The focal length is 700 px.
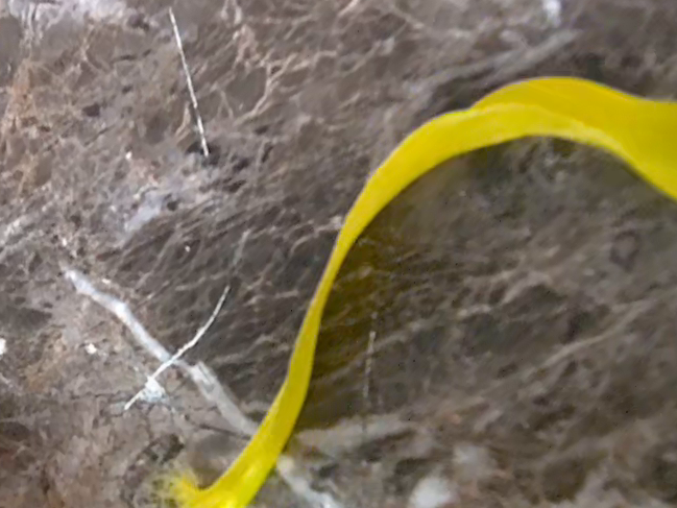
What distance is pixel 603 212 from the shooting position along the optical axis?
122mm

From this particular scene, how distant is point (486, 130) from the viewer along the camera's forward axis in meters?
0.127

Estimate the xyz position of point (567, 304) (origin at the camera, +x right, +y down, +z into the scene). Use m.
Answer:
(0.034, 0.008, 0.122)

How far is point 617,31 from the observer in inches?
4.87

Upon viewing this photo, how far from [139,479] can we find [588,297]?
0.300 feet

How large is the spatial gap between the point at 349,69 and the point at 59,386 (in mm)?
90

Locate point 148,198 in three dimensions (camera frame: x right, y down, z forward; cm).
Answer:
(-4.2, -1.1, 14.9)

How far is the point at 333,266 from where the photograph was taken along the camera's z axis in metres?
0.131

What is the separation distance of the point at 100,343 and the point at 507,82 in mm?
93

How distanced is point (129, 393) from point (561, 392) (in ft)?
0.273

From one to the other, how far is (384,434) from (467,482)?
15 mm

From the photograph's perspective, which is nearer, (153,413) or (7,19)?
(153,413)

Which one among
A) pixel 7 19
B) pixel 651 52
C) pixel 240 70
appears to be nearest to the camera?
pixel 651 52

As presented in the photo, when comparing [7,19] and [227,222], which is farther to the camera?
[7,19]

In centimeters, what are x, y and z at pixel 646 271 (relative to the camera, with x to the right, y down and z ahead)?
(4.4, 0.3, 11.9)

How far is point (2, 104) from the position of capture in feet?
0.540

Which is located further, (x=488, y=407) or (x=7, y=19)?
(x=7, y=19)

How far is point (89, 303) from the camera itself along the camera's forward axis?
15.2 centimetres

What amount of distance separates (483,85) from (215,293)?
0.060 m

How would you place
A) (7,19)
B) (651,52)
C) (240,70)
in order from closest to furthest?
(651,52), (240,70), (7,19)

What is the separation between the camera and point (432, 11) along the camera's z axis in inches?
5.23

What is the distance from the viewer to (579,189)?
12.3 cm

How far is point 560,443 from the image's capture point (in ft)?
0.395
